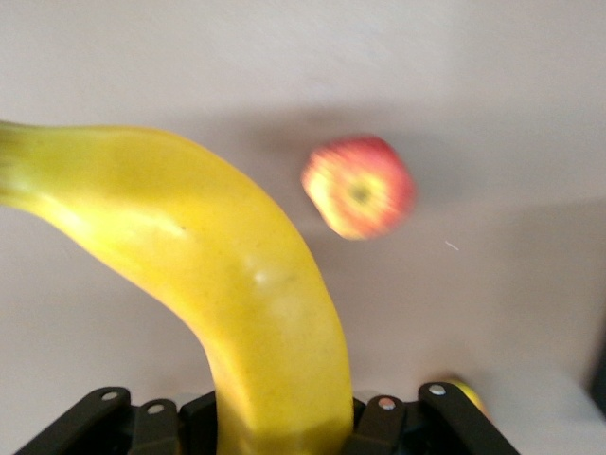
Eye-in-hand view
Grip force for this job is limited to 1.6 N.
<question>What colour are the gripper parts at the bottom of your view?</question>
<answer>They are black.</answer>
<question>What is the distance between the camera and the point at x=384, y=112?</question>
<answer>27.0 cm</answer>
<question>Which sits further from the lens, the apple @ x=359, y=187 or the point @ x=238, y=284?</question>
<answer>The apple</answer>
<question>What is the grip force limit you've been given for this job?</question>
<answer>The grip force limit is 1.6 N.</answer>
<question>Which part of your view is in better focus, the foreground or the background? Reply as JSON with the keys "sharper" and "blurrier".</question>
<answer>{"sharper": "foreground", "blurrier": "background"}</answer>
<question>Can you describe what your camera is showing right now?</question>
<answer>A large banana fills much of the left side, close to the camera and between black gripper parts at the bottom edge. Beyond it, a blurry apple rests on a pale, plain surface with soft shadows. A bit of something yellow also peeks out from behind the right-hand gripper part.</answer>
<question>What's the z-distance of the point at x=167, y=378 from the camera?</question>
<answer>37.2 cm</answer>
